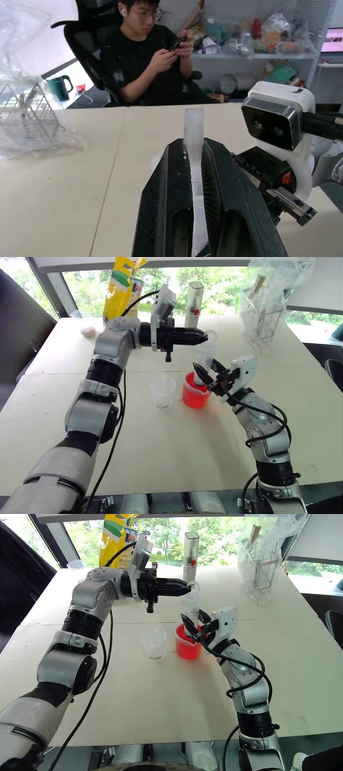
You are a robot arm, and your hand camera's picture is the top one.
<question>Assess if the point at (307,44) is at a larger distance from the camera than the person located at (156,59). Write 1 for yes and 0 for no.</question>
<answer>1</answer>
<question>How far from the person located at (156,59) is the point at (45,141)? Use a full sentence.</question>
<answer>Between the point at (45,141) and the person located at (156,59), the distance is 629 millimetres.</answer>
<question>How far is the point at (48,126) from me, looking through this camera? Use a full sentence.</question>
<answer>Seen from the camera, the point at (48,126) lies at a depth of 423 millimetres.</answer>
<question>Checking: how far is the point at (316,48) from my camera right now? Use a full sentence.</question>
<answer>Relative to the camera, the point at (316,48) sits at a depth of 1338 millimetres.</answer>
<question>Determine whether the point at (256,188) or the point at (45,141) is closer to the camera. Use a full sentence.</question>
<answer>Comparing the point at (256,188) with the point at (45,141), the nearer to the camera is the point at (256,188).</answer>
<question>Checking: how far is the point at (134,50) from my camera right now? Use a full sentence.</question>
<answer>From where the picture was taken, the point at (134,50) is about 998 millimetres away.</answer>
